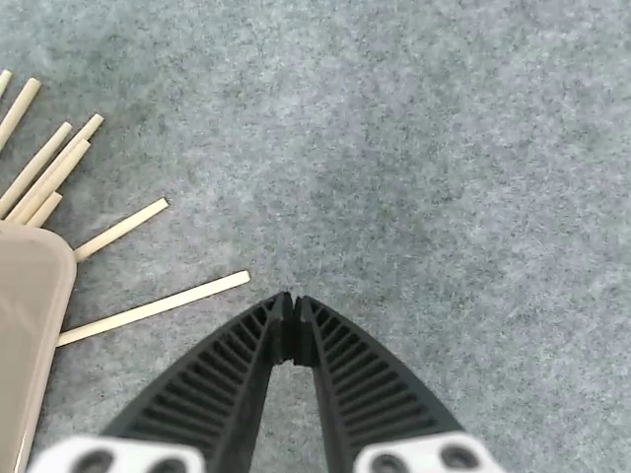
(1) Report the depth value at the basket near (30, 325). Use centimeters.
Solution: approximately 19.9 cm
(2) What distance is the surface at (47, 448) from the camera at, in centimeters?
Solution: approximately 19.8 cm
(3) Could you estimate how far the surface at (429, 71) is from the camera, in centimeters?
Solution: approximately 20.6 cm
(4) Tell me how far into the scene the surface at (185, 347) sits, measured from the camera. Use centimeters.
Solution: approximately 19.9 cm
(5) How far away does the surface at (462, 137) sit from the point where this was shot, in centimeters?
Solution: approximately 20.1 cm
(6) At what distance from the camera does the surface at (304, 27) appear, in centimeters?
Solution: approximately 21.4 cm
